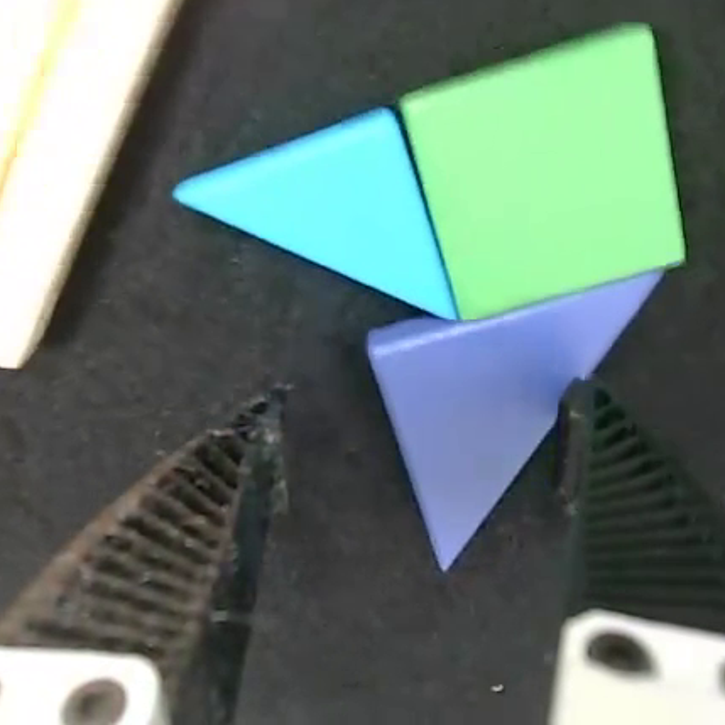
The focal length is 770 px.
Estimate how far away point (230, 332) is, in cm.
13.2
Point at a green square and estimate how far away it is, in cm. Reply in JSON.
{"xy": [546, 168], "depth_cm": 11.3}
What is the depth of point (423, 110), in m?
0.11
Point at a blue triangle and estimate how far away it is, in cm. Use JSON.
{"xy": [320, 213], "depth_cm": 11.5}
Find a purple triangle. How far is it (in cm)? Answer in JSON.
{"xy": [490, 401], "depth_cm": 13.0}
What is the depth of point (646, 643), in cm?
7.7
